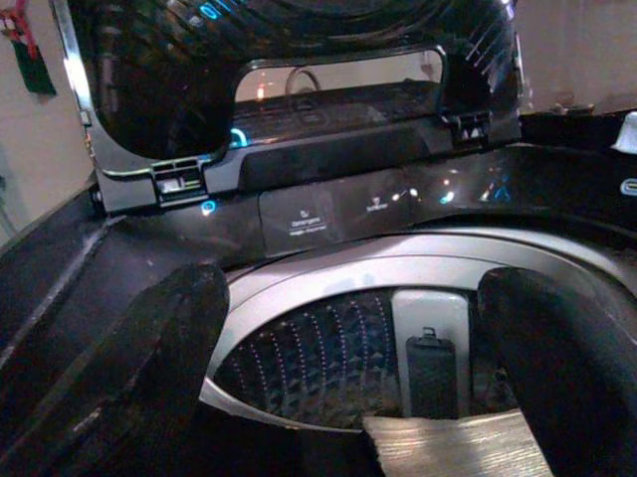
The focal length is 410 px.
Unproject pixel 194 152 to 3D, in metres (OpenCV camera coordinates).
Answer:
(-0.126, -0.086, 0.401)

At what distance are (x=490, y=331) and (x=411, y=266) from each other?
1.646ft

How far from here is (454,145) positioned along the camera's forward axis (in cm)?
49.6

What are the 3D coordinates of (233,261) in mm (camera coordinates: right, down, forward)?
(-98, 26, 449)

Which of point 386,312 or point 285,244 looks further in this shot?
point 386,312

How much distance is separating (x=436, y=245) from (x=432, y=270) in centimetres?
4.3

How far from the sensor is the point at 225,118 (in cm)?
40.1

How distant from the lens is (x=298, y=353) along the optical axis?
0.588m

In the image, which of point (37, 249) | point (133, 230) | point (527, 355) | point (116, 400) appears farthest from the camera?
point (133, 230)

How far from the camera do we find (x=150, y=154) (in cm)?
38.9

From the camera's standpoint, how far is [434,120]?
48.0 centimetres

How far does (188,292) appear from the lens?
80 mm

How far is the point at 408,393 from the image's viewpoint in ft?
2.272

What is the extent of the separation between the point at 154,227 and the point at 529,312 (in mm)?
377

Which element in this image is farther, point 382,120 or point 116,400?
point 382,120

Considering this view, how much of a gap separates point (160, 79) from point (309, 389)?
46.8 centimetres

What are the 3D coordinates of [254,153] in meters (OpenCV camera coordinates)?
(-0.071, -0.089, 0.424)

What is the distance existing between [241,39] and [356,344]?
18.03 inches

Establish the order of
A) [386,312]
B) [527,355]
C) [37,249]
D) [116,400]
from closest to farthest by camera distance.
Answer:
[116,400] < [527,355] < [37,249] < [386,312]

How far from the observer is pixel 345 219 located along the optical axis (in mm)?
485

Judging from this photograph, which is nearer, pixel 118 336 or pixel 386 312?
pixel 118 336

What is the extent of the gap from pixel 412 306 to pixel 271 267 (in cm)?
24.2

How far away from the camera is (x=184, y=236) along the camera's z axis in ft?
1.345
